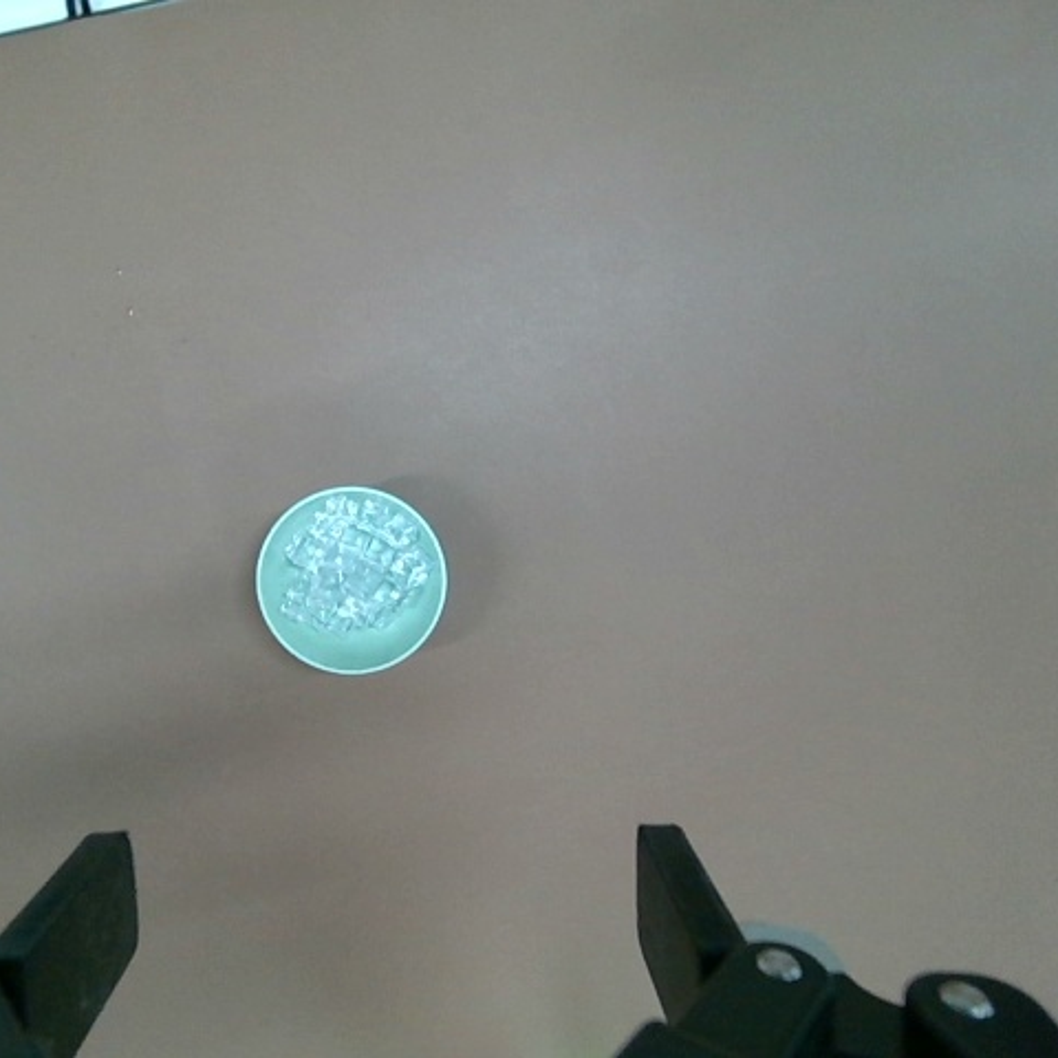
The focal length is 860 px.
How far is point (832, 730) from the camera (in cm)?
68.8
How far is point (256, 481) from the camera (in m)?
0.647
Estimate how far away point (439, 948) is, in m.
0.695
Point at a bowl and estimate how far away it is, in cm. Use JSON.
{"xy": [351, 580], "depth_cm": 63.0}
